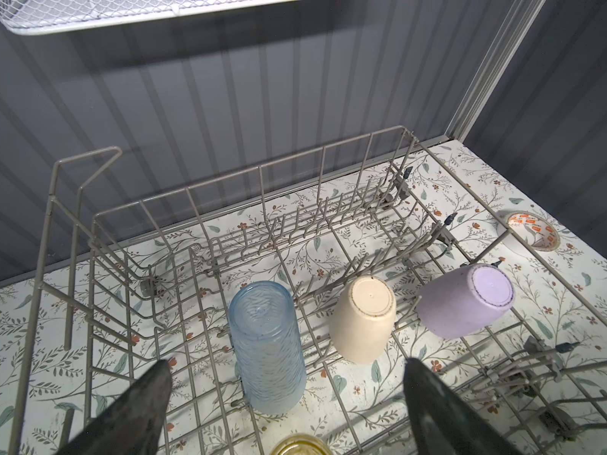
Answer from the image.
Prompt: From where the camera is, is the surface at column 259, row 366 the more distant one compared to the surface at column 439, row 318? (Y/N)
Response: N

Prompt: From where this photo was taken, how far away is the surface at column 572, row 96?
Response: Close to 52.2 centimeters.

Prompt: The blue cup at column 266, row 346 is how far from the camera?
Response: It's about 23.4 centimeters away.

